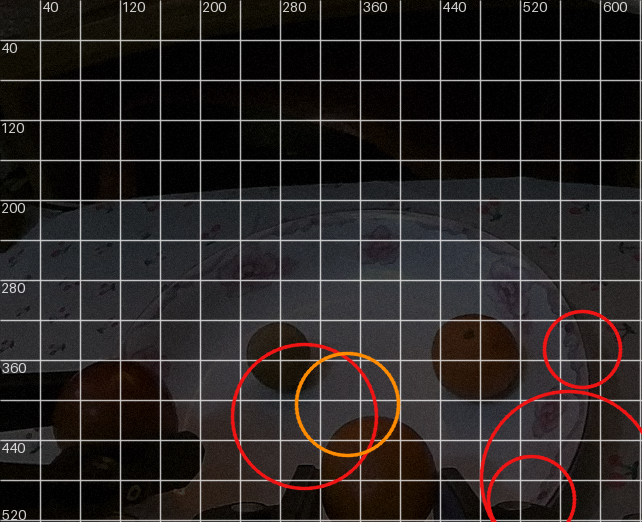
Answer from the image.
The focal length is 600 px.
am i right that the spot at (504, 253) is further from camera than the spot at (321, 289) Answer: No.
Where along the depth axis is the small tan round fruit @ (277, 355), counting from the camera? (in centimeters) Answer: 22.6 centimetres.
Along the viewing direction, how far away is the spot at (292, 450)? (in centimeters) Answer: 21.3 centimetres.
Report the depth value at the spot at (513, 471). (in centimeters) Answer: 17.4 centimetres.
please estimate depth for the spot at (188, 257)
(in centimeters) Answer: 33.2 centimetres.
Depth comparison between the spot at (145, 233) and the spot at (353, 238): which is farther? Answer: The spot at (145, 233).
